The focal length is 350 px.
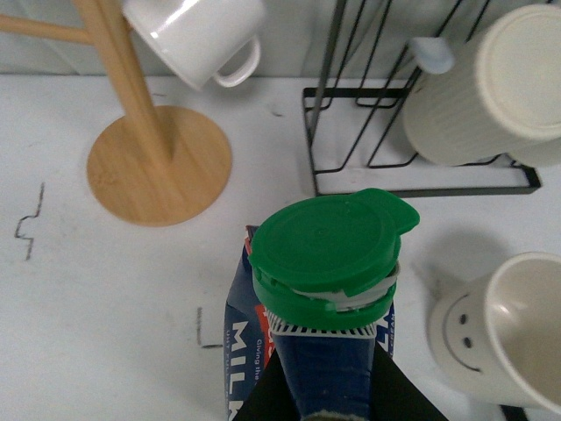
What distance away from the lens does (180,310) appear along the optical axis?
0.272 m

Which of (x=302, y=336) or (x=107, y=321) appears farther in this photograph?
(x=107, y=321)

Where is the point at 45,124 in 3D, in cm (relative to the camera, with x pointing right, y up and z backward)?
(-23.1, 9.0, -34.0)

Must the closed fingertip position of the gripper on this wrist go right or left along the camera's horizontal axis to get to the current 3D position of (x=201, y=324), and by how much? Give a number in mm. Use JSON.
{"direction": "left", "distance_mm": 70}

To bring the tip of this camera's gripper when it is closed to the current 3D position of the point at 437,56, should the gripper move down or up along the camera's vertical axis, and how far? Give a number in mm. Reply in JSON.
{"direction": "up", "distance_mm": 107}

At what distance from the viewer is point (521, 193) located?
34.9 centimetres

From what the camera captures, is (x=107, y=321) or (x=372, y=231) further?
(x=107, y=321)

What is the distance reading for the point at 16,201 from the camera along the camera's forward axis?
0.303 metres

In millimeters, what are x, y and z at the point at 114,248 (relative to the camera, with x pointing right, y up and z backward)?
(-139, -27, -291)

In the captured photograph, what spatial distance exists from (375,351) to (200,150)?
0.283m

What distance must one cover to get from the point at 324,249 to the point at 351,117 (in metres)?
0.330

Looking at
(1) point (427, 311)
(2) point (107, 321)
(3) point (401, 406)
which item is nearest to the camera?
(3) point (401, 406)

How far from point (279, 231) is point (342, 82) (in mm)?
344

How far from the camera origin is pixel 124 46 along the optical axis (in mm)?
205

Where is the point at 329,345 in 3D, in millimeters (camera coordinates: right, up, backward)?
(9, -23, -63)

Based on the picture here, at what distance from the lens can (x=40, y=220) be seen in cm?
29.7

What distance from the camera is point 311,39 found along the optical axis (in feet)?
1.084

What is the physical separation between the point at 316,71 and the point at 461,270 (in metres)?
0.246

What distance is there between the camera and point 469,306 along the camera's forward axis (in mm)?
226

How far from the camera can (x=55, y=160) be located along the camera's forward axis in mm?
324

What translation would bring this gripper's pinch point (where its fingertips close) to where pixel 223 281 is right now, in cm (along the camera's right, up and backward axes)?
(-5.5, -3.2, -18.4)

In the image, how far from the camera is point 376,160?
34.6 centimetres

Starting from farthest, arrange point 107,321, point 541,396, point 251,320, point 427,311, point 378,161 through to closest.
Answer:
point 378,161 > point 427,311 > point 107,321 > point 541,396 > point 251,320

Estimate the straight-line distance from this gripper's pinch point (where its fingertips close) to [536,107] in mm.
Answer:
177

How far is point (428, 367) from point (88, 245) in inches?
11.44

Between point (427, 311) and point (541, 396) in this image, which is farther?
point (427, 311)

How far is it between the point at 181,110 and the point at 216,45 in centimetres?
13.9
